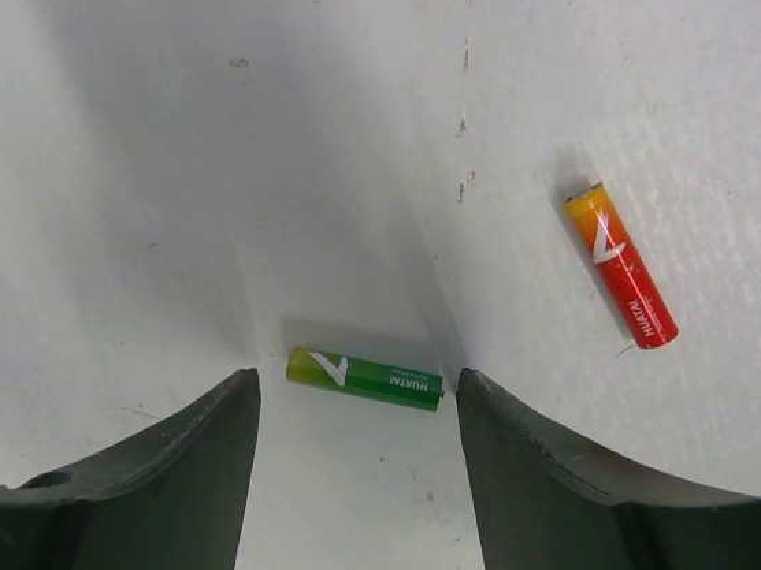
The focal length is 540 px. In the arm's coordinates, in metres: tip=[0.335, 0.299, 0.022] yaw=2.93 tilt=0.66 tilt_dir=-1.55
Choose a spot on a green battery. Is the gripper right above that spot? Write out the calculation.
Green battery: at (363, 379)
Going straight down, the gripper lands at: (357, 383)
Gap right in the image ≈ 0.003 m
Gap up in the image ≈ 0.002 m
Image right, in the arm's axes = (cos(yaw), sin(yaw)) = (cos(2.93), sin(2.93)) = (-0.978, 0.210)
Image up, in the arm's axes = (-sin(yaw), cos(yaw)) = (-0.210, -0.978)
Move = gap right × image right + gap up × image up = 0.003 × (-0.978, 0.210) + 0.002 × (-0.210, -0.978) = (-0.003, -0.001) m
New position = tip + move = (0.335, 0.299) + (-0.003, -0.001) = (0.332, 0.298) m
Distance to move = √((-0.003)² + (-0.001)²) = 0.003 m
Lined up (within 0.02 m)? 0.003 < 0.02, so yes
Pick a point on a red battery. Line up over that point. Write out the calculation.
Red battery: at (620, 264)
Going straight down, the gripper lands at: (357, 383)
Gap right in the image ≈ 0.065 m
Gap up in the image ≈ 0.034 m
Image right, in the arm's axes = (cos(yaw), sin(yaw)) = (cos(2.93), sin(2.93)) = (-0.978, 0.210)
Image up, in the arm's axes = (-sin(yaw), cos(yaw)) = (-0.210, -0.978)
Move = gap right × image right + gap up × image up = 0.065 × (-0.978, 0.210) + 0.034 × (-0.210, -0.978) = (-0.071, -0.020) m
New position = tip + move = (0.335, 0.299) + (-0.071, -0.020) = (0.264, 0.279) m
Distance to move = √((-0.071)² + (-0.020)²) = 0.074 m
Lined up already (within 0.02 m)? 0.074 ≥ 0.02, so no
